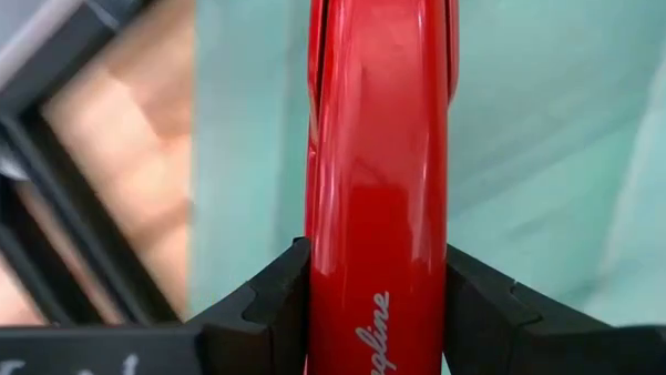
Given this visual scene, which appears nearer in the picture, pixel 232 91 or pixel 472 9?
pixel 472 9

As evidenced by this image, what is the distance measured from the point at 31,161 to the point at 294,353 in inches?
8.81

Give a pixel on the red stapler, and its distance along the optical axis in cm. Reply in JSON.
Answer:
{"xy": [379, 191], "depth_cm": 7.7}

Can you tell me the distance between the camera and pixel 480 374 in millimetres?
71

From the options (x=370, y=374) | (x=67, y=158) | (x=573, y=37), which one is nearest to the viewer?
(x=370, y=374)

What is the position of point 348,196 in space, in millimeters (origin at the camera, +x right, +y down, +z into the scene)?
(3, 2, 78)

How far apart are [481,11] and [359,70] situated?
0.118 m

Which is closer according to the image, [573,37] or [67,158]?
[573,37]

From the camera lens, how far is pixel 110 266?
0.213 m

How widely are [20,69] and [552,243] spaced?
30.2 cm

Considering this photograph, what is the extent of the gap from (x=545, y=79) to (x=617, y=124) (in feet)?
0.124

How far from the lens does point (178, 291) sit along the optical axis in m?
0.228

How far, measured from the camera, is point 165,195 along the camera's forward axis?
0.719 feet

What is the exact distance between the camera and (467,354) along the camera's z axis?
76 millimetres

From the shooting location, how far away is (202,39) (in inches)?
7.77

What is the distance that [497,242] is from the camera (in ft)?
0.586

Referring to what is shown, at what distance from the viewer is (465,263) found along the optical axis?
0.275 feet

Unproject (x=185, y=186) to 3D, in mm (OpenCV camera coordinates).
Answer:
(-88, 0, 215)
